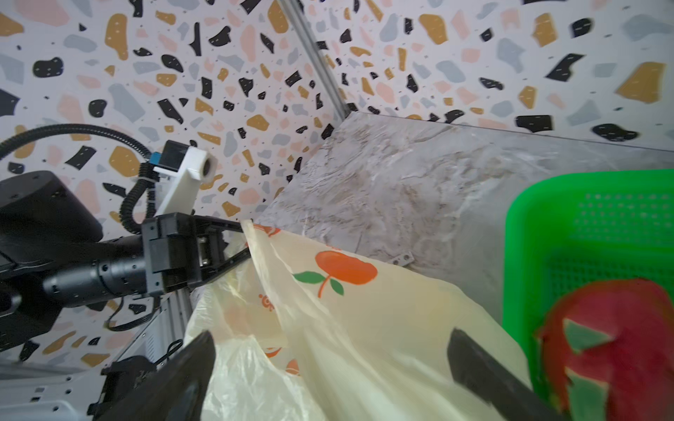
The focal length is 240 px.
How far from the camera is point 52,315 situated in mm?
223

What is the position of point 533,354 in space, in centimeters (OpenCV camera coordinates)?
(19.2, 13.0, 22.4)

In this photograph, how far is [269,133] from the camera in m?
0.71

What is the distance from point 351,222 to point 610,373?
1.258 feet

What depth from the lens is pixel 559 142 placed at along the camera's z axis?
38.8 cm

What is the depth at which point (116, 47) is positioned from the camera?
47.6 cm

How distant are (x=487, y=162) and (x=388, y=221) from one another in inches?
8.06

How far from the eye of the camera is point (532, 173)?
0.38 m

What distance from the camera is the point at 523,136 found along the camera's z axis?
1.396 feet

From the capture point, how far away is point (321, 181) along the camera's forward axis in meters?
0.65

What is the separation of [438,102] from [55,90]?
77.6cm

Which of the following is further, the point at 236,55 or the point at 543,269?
the point at 236,55

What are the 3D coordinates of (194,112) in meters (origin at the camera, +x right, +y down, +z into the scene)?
(-0.342, -0.225, 0.588)

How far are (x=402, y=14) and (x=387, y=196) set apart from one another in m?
0.33

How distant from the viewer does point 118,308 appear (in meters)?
0.62

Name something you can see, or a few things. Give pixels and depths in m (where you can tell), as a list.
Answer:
- red-pink fruit [616,346]
- green basket [583,225]: 0.278 m

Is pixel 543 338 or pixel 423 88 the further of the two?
pixel 423 88

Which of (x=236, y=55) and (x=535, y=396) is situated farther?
(x=236, y=55)
